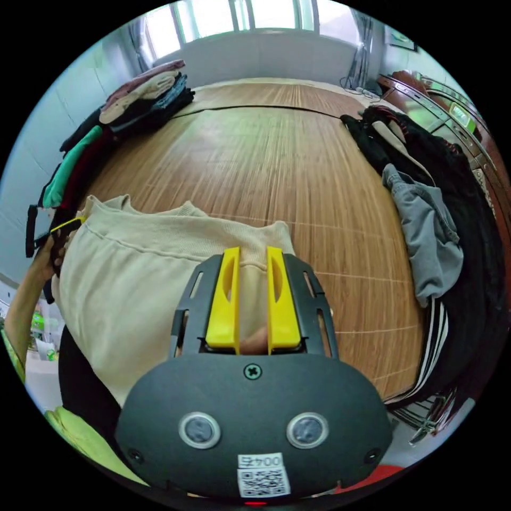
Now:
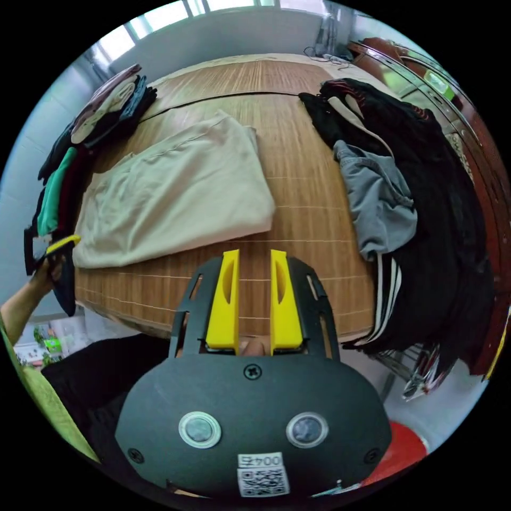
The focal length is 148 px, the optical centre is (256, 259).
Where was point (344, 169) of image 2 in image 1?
[399, 194]
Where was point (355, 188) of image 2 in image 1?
[412, 218]
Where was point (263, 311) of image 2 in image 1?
hidden
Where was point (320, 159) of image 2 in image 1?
[370, 182]
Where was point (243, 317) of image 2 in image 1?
hidden
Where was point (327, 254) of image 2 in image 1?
[384, 297]
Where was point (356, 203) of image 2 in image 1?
[414, 235]
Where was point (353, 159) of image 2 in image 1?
[407, 186]
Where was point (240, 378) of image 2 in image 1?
on the gripper
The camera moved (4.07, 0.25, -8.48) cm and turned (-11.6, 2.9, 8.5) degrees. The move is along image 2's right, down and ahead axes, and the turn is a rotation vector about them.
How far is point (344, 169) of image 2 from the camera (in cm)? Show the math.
Match in image 1: (399, 194)
Lens distortion: too large to triangulate
Estimated depth ≈ 24.1 cm
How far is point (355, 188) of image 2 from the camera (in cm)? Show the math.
Match in image 1: (412, 218)
Lens distortion: too large to triangulate
Estimated depth ≈ 23.1 cm
